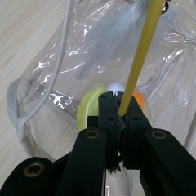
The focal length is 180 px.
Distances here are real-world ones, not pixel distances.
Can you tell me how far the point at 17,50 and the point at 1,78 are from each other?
5.9 cm

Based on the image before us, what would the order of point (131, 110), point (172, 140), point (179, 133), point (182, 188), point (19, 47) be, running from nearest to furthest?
point (182, 188) < point (172, 140) < point (131, 110) < point (179, 133) < point (19, 47)

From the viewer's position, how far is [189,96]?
30.7cm

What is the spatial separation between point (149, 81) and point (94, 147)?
0.868ft

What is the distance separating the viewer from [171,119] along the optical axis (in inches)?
12.00

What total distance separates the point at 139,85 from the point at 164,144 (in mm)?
251

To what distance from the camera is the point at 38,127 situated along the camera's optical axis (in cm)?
31.4

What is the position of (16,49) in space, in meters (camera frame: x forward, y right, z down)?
(0.325, -0.149, -0.089)

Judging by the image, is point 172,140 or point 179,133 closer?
point 172,140

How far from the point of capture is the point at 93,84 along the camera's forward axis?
0.317 metres

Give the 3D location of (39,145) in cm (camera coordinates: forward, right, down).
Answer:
(31.2, -10.2, 8.4)

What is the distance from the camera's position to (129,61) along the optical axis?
1.044 ft

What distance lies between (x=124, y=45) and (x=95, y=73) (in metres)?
0.073

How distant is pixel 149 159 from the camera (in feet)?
0.224

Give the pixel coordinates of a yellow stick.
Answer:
[139,52]

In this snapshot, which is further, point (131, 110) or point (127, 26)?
point (127, 26)

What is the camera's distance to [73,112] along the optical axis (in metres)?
0.311

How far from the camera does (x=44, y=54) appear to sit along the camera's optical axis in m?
0.321
